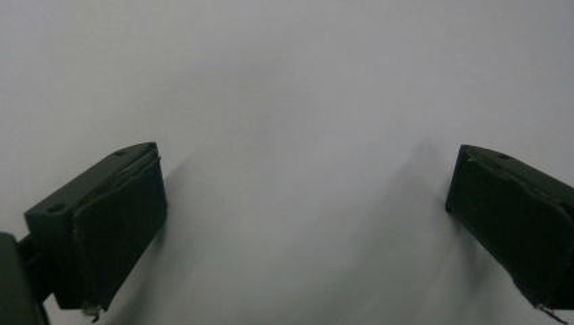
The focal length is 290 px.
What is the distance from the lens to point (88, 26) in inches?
5.06

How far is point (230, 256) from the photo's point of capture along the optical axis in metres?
0.09

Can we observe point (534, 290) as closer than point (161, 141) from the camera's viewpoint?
Yes

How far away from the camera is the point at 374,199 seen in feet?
0.34

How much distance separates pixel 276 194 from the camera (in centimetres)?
10.2

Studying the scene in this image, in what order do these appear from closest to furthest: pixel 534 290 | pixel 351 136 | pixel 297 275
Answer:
pixel 534 290 → pixel 297 275 → pixel 351 136

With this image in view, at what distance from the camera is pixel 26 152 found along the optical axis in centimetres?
10.3

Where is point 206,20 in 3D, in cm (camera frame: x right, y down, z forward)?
(-3.6, -6.4, 13.2)

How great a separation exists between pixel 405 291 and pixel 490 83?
0.313 feet

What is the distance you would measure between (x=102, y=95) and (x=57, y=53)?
31 millimetres

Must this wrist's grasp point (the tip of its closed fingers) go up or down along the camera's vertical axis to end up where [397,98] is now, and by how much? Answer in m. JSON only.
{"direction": "up", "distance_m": 0.028}

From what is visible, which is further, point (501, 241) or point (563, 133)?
point (563, 133)

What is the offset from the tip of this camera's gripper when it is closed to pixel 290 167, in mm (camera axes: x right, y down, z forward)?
(-9, 0, -5)

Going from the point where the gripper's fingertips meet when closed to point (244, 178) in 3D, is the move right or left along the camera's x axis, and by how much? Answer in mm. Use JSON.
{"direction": "left", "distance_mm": 25}

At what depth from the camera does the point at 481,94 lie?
0.402 ft

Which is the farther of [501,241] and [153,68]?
[153,68]

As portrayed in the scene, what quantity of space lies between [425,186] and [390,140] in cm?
2.1

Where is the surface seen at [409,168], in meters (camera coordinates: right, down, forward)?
(0.045, 0.002, 0.109)

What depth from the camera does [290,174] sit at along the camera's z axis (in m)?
0.11

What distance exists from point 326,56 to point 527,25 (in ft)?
0.32

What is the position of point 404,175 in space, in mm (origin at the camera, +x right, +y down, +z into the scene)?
(43, 5, 107)

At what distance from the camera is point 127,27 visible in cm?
12.9

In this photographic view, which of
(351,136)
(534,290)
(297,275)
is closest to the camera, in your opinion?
(534,290)

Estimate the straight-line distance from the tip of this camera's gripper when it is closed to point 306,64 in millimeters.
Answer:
46

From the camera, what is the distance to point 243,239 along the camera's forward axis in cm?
9.5

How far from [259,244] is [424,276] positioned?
0.05m
